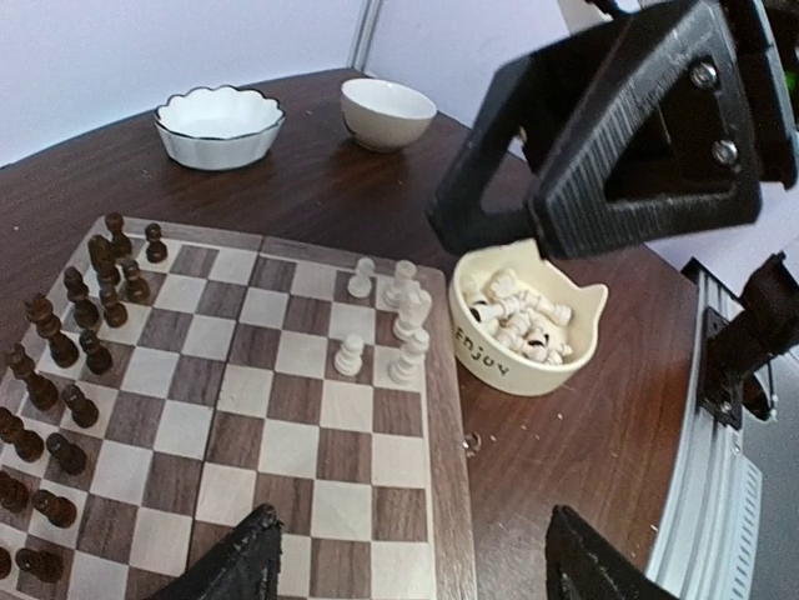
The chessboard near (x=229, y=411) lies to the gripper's left.
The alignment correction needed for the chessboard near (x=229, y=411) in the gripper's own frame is 10.0 cm left and 4.8 cm down.
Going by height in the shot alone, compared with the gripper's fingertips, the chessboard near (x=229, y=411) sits higher.
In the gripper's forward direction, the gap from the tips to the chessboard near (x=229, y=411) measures 10.4 cm.
